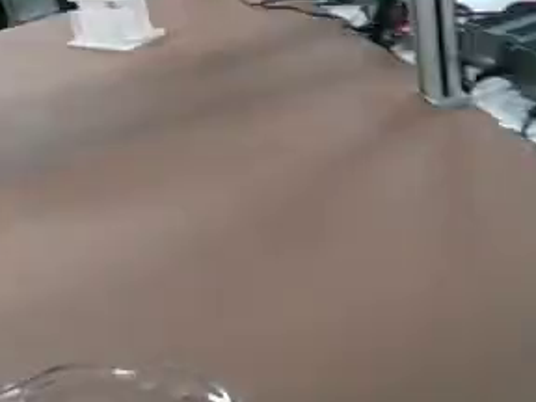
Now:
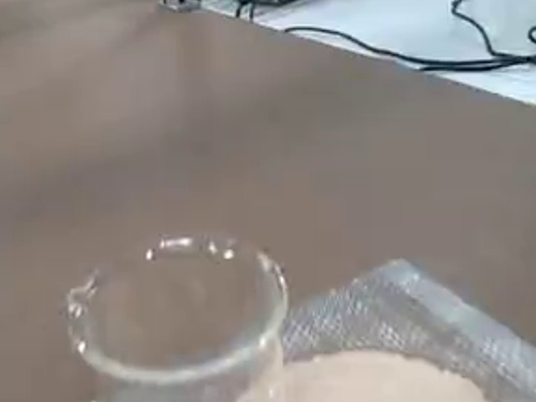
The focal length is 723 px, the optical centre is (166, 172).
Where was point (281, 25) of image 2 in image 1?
out of view
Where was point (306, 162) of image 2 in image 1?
out of view
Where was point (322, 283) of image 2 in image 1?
out of view
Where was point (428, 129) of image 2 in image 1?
out of view
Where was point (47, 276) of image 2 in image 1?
out of view
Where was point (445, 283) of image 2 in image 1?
out of view
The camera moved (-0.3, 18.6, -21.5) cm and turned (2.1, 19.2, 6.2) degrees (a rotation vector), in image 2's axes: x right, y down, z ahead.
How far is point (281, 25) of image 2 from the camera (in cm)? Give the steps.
Same point in image 1: out of view, so can't triangulate
Depth by eye: about 96.0 cm
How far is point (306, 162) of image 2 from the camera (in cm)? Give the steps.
Same point in image 1: out of view, so can't triangulate
Depth by eye: about 59.7 cm
